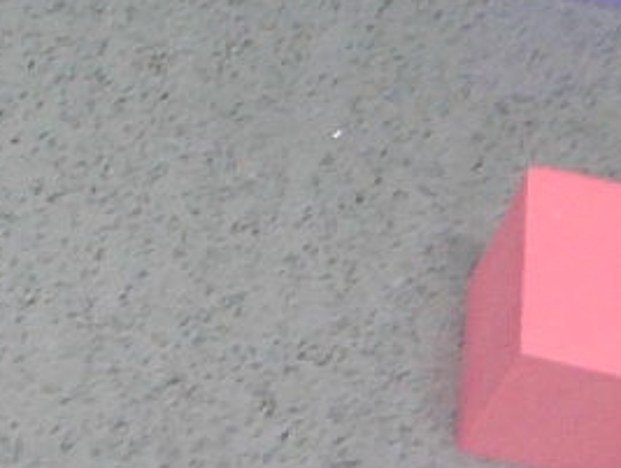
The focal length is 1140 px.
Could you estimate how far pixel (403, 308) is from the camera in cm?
approximately 35.9 cm
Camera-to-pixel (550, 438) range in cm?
approximately 32.0 cm
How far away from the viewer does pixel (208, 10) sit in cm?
approximately 42.0 cm
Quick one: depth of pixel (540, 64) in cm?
approximately 42.9 cm
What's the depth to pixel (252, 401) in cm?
approximately 33.2 cm
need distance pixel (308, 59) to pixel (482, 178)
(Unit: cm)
approximately 7.6 cm
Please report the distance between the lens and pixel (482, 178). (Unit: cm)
approximately 39.4 cm
